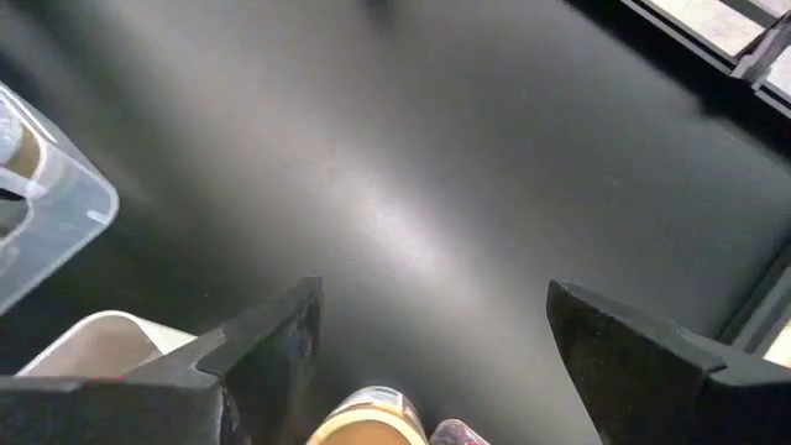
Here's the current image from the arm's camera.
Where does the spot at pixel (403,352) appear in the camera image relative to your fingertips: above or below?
below
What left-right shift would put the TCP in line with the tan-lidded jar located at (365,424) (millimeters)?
left: 28 millimeters
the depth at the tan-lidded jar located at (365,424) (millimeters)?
169 millimeters
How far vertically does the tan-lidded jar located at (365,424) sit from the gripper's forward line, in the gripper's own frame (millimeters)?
down: 83 millimeters
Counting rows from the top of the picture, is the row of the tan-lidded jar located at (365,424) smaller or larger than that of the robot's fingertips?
larger
